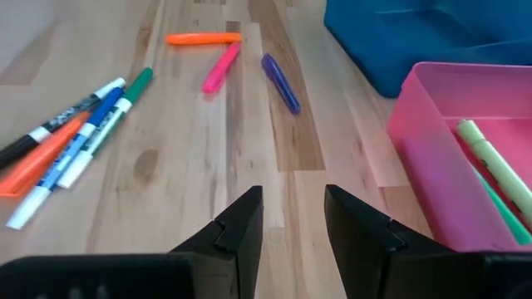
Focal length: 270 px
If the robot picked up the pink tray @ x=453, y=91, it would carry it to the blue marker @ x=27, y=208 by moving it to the left in the frame.
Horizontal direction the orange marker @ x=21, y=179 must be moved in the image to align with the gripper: right.
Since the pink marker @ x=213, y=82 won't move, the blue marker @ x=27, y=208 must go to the right in the image to meet it.
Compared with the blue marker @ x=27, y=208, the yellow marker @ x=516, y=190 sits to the right in the photo.
